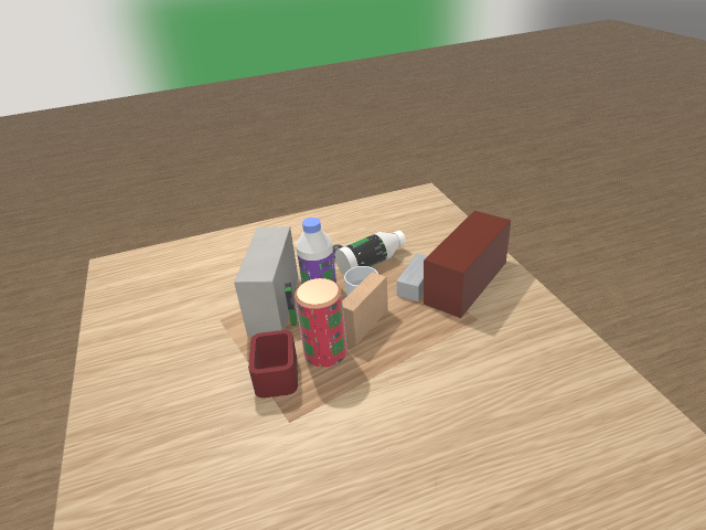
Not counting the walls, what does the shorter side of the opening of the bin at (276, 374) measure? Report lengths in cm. 4.7 cm
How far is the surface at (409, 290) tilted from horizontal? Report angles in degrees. 89°
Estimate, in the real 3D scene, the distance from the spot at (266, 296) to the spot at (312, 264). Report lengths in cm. 11.0 cm
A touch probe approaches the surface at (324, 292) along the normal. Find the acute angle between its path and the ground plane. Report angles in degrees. 90°
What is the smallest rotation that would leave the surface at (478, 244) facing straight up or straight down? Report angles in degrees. 1°
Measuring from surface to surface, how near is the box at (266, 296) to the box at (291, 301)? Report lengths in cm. 0.5 cm
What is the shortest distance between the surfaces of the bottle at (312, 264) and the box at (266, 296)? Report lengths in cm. 1.4 cm
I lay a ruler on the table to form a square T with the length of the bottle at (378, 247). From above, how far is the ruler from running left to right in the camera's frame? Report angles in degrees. 59°
